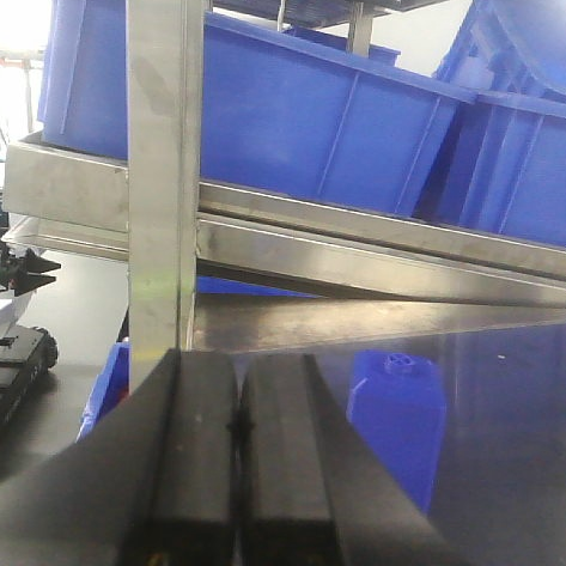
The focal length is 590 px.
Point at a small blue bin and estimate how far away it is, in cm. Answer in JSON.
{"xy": [535, 164], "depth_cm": 61.7}
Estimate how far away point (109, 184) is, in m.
0.574
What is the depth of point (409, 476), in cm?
29.3
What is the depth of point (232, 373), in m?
0.107
